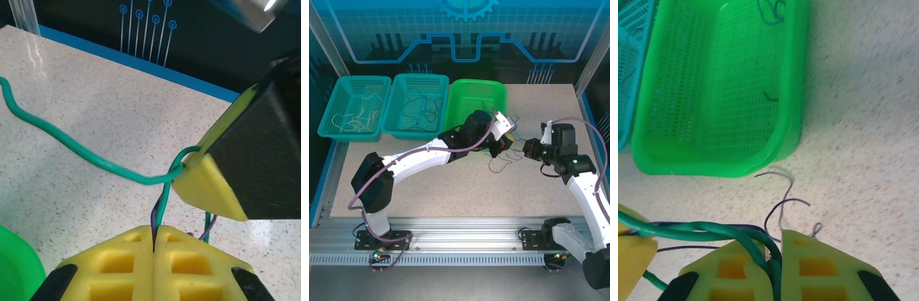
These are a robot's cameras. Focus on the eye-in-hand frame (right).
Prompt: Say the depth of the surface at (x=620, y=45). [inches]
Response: 23.5 inches

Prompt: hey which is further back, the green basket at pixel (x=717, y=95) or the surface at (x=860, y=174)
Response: the green basket at pixel (x=717, y=95)

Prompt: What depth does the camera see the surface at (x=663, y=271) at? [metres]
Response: 0.407 metres

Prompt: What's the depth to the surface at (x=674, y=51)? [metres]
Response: 0.409 metres

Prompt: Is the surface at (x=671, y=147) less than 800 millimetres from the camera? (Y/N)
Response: Y

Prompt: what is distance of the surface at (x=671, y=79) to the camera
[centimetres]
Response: 40.2 centimetres

